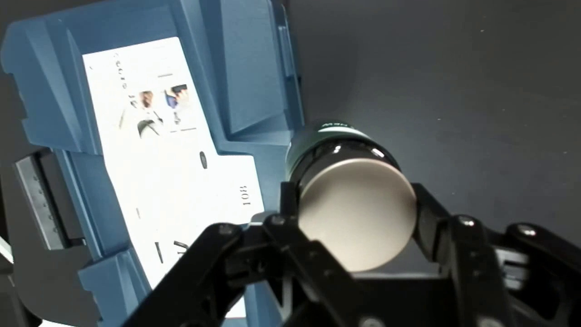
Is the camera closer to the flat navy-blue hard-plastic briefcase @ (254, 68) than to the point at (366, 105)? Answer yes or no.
Yes
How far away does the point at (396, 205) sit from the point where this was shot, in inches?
5.9 inches
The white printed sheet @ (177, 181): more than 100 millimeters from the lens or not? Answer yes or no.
Yes
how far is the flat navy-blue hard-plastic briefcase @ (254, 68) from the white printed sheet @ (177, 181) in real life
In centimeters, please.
13.5 centimeters
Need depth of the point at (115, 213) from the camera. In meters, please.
0.356 meters
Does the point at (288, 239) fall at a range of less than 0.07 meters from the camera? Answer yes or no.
No
